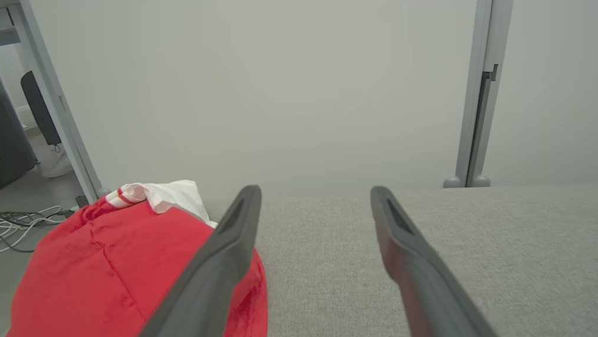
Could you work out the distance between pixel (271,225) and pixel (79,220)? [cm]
19.5 cm

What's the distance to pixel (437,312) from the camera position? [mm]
59 mm

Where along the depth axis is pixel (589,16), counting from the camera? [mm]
500 mm

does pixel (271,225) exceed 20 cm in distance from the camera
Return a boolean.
true

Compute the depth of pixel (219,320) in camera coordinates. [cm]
7.0 cm

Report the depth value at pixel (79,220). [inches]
10.8 in

